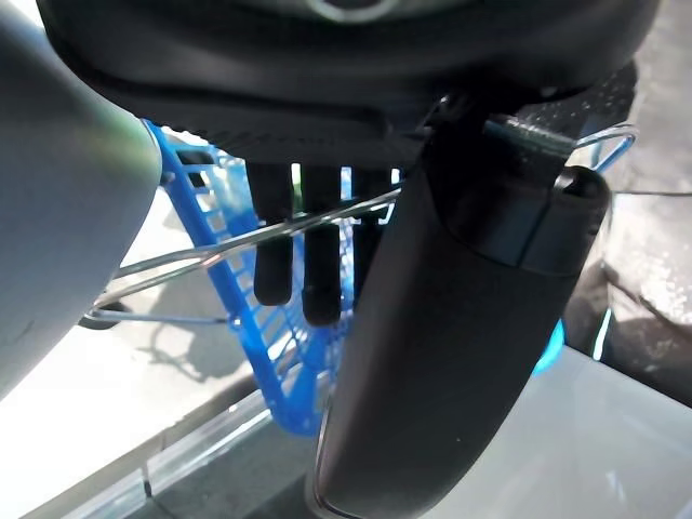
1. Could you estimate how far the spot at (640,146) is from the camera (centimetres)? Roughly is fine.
63
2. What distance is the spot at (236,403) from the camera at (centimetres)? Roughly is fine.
61
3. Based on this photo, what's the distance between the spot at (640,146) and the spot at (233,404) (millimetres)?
854
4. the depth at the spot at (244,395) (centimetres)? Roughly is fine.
62
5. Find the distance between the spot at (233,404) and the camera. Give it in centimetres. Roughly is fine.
61
